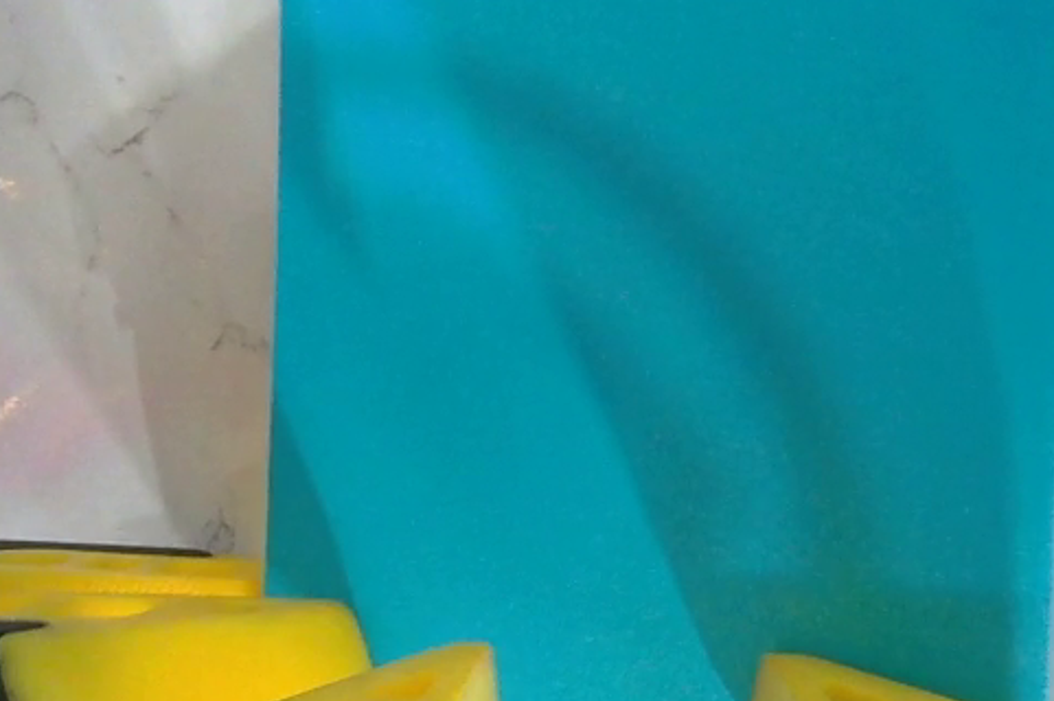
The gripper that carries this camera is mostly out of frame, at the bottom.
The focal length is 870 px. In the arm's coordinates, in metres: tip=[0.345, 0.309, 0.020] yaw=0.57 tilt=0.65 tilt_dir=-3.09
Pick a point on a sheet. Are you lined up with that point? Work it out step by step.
Sheet: pixel (676, 222)
Going straight down, the gripper lands at: (663, 670)
Error right in the picture ≈ 0.002 m
Error up in the picture ≈ 0.051 m
Picture right, in the arm's axes = (cos(yaw), sin(yaw)) = (cos(0.57), sin(0.57)) = (0.842, 0.540)
Picture up, in the arm's axes = (-sin(yaw), cos(yaw)) = (-0.540, 0.842)
Move = error right * picture right + error up * picture up = 0.002 * (0.842, 0.540) + 0.051 * (-0.540, 0.842) = (-0.026, 0.044) m
New position = tip + move = (0.345, 0.309) + (-0.026, 0.044) = (0.319, 0.353) m
Distance to move = sqrt((-0.026)^2 + 0.044^2) = 0.051 m
Lined up (within 0.02 m)? 0.051 >= 0.02, so no
